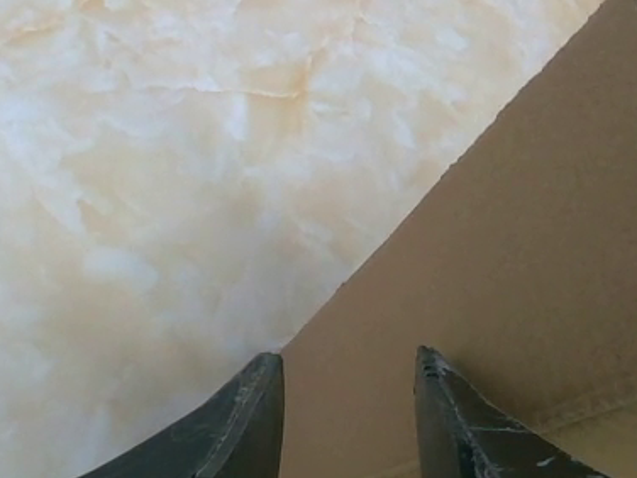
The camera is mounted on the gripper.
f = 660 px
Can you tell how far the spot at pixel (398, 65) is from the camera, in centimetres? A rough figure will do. 35 centimetres
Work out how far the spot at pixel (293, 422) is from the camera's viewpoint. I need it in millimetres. 213 millimetres
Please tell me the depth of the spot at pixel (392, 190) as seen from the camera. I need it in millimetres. 307 millimetres
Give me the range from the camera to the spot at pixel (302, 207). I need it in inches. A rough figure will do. 11 inches
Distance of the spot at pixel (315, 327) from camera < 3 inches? no
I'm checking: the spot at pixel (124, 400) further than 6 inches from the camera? yes
